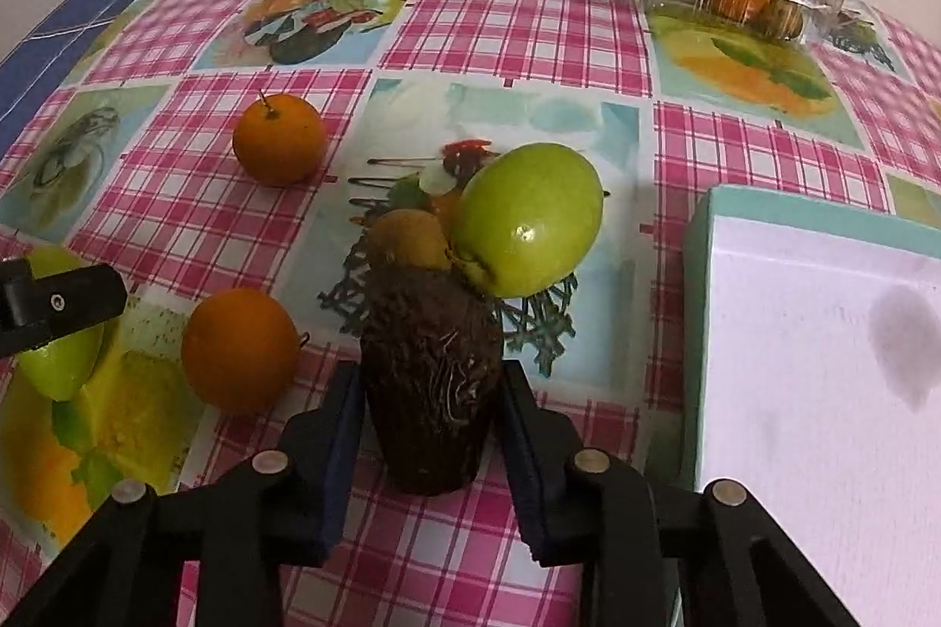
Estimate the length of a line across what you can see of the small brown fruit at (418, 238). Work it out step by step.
Physical size ≈ 2.4 cm
Endpoints: (367, 229), (447, 244)
Size in the image = √((447 - 367)² + (244 - 229)²) = 81 px
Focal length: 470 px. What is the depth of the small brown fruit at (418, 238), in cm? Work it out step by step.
Distance = focal length × physical size / size in the image = 470 × 2.4 / 81 = 13.9 cm
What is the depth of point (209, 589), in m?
0.046
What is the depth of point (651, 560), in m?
0.050
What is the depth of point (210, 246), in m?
0.166
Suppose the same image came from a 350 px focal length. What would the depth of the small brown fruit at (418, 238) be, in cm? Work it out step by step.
Distance = focal length × physical size / size in the image = 350 × 2.4 / 81 = 10.4 cm
